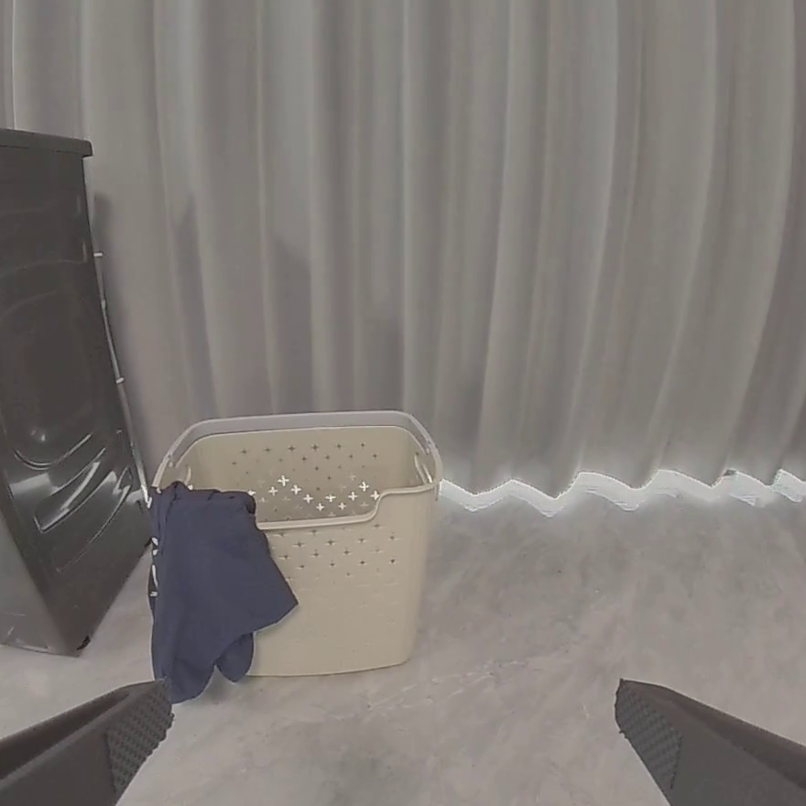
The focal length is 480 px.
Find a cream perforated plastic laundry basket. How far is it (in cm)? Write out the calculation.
Position in the image: (346, 489)
Edge pixels: (295, 415), (307, 674)
Apparent span = sqrt((307 - 295)**2 + (674 - 415)**2) = 259 px
Real span ~ 42.0 cm
Distance from the camera = focal length * real span / apparent span = 480 * 42.0 / 259 = 77.8 cm
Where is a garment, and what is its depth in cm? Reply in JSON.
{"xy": [218, 592], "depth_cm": 53.9}
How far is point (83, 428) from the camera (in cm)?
76.0
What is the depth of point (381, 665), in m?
0.727
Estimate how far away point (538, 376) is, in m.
1.063
